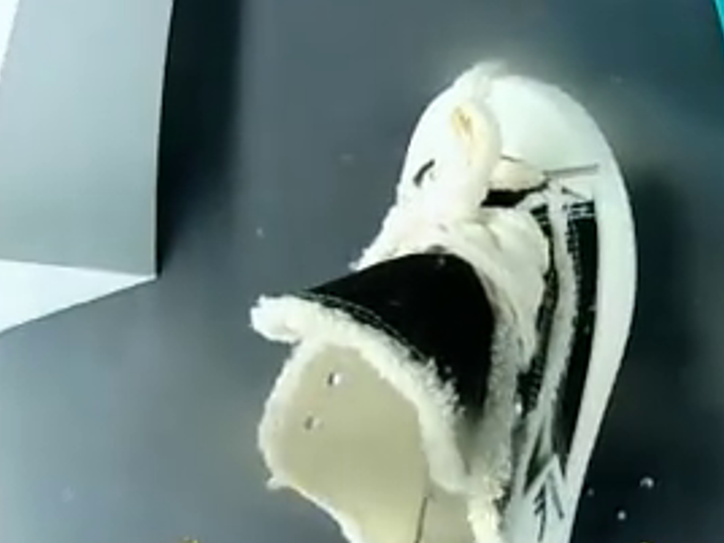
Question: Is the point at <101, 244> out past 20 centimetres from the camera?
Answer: yes

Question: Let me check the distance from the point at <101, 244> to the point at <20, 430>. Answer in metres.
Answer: It comes to 0.290 metres.

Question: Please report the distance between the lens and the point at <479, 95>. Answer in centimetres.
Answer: It's about 21.0 centimetres away.

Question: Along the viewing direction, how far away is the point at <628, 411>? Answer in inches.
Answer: It's about 8.5 inches away.

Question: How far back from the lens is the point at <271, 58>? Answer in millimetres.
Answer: 355 millimetres from the camera.

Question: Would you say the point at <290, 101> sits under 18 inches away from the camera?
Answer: yes

